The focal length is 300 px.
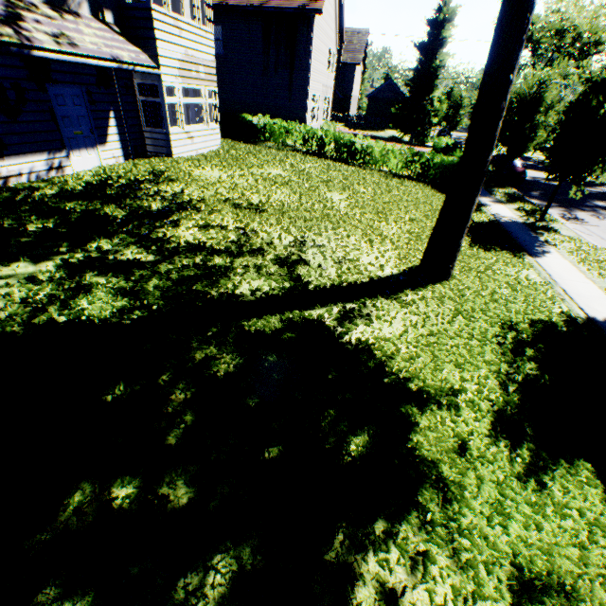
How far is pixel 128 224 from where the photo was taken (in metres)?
6.85

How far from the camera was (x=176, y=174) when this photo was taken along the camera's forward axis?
33.5ft

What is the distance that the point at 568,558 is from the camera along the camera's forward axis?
120 inches

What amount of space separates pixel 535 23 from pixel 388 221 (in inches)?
2627

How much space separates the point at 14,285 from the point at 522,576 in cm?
719

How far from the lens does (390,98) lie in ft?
139

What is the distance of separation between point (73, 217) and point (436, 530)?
27.7 ft

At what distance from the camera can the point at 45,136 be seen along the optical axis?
840 cm

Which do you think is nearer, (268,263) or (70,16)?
(268,263)

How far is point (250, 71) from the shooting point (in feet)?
68.6

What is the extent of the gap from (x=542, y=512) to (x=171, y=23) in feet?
51.8

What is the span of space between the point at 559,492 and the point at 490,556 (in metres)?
1.53

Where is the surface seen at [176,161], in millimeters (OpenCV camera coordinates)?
(-4811, -5387, 11531)

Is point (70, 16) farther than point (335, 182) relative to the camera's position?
No

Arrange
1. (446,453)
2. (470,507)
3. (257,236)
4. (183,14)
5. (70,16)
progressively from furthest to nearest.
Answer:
(183,14)
(70,16)
(257,236)
(446,453)
(470,507)

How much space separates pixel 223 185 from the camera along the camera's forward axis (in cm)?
1077

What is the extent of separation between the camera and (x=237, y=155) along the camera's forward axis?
14664 millimetres

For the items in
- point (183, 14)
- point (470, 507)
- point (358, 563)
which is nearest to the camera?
point (358, 563)

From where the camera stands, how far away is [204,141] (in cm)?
1393

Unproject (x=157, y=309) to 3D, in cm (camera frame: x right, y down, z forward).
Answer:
(-219, 9, 457)

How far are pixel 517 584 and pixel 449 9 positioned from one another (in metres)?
45.6

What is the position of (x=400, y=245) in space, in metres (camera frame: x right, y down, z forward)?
(2.95, -1.74, 9.20)

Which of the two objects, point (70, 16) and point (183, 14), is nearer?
point (70, 16)
